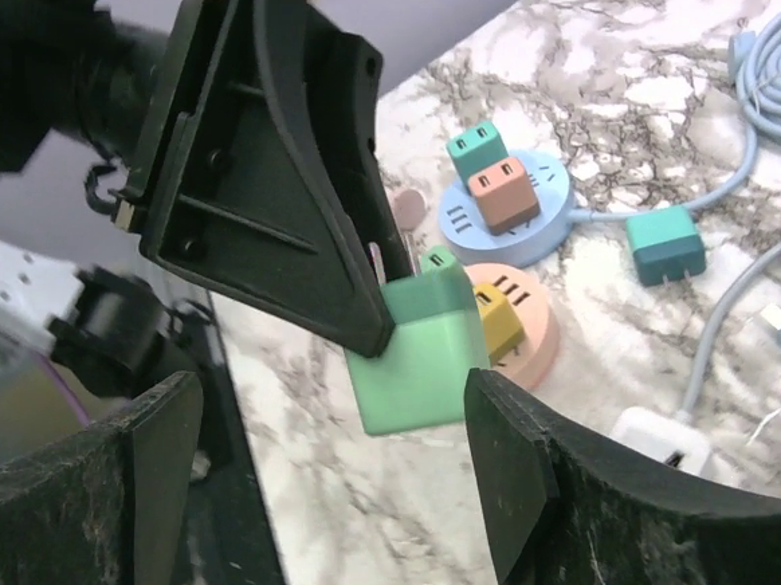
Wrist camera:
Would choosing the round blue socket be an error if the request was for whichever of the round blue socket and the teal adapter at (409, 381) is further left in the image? yes
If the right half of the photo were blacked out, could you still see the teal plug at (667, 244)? no
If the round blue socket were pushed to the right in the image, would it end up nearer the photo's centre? no
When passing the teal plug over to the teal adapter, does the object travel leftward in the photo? yes
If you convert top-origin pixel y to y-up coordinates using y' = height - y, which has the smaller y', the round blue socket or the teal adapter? the teal adapter
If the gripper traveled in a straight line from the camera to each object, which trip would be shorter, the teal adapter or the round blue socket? the teal adapter
